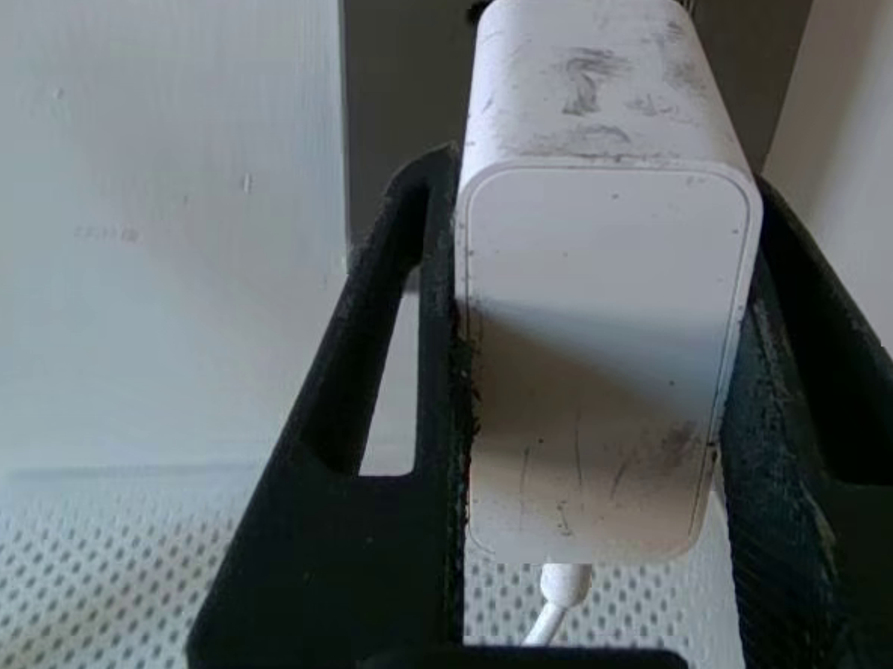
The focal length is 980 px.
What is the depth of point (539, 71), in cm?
10.9
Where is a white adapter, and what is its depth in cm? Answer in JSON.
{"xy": [606, 201], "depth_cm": 9.5}
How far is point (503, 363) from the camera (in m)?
0.10
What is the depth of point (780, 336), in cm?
9.5
